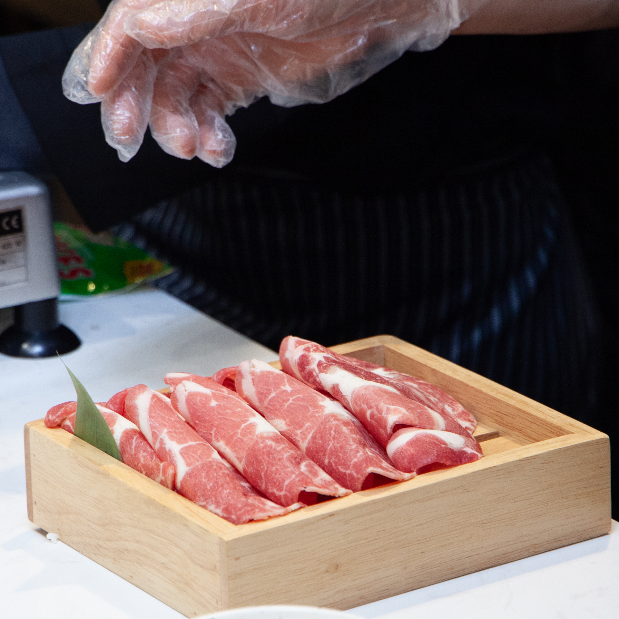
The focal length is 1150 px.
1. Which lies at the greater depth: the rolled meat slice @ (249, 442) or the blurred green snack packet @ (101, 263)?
blurred green snack packet
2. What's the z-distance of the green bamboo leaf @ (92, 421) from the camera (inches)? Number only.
26.8
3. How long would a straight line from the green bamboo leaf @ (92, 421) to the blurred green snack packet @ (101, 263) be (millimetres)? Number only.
510
